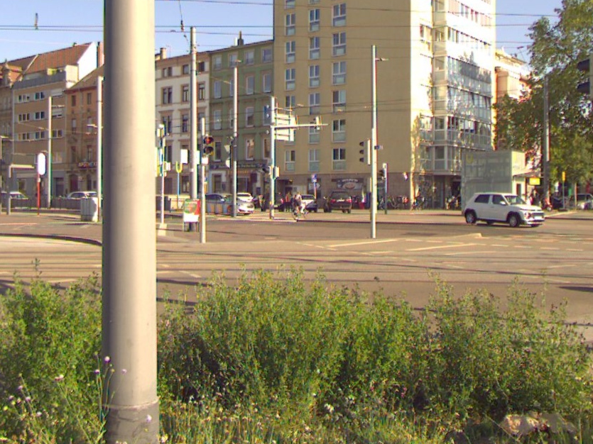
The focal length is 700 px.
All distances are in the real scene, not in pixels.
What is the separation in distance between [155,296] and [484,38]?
2817 inches

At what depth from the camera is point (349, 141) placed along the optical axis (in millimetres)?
67416

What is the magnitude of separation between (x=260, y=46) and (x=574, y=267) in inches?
2489

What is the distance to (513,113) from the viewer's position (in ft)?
208

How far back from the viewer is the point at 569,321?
8.53 m

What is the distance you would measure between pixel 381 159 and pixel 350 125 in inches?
586

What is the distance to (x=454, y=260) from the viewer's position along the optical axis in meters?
15.1

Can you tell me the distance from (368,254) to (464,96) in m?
58.1

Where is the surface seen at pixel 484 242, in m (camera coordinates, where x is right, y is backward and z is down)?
(5.18, -20.19, 0.54)

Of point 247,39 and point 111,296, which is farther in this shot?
point 247,39

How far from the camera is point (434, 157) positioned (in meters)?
67.4

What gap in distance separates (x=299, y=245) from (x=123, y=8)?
15119 millimetres

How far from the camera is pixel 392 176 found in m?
65.0

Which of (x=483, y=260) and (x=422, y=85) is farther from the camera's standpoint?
(x=422, y=85)

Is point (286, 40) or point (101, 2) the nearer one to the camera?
point (101, 2)

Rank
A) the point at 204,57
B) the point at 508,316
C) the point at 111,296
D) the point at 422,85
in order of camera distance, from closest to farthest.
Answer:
the point at 508,316 → the point at 111,296 → the point at 422,85 → the point at 204,57

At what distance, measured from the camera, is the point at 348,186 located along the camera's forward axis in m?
67.7

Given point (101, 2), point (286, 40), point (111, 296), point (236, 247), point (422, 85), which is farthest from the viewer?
point (286, 40)

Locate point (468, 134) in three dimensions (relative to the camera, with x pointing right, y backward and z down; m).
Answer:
(17.08, -72.06, -8.54)

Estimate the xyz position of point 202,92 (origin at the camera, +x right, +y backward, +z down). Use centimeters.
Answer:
(-1070, -7834, -1418)

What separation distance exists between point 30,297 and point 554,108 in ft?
197

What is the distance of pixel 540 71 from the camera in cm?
5921

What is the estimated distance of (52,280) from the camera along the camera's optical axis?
4.87 meters
